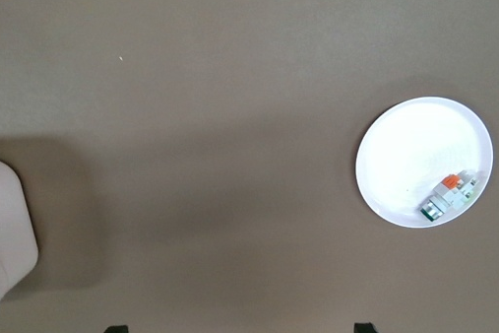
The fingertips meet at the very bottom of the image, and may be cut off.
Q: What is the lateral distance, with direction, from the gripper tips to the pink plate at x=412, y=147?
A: The left-right offset of the pink plate at x=412, y=147 with respect to the end effector is 21.8cm to the right.
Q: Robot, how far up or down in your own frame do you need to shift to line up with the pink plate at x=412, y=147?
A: In the tool frame, the up-or-down offset from the tool line to the pink plate at x=412, y=147 is 8.0cm up.
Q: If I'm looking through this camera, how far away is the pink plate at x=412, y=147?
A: The distance between the lens and the pink plate at x=412, y=147 is 53.1cm.
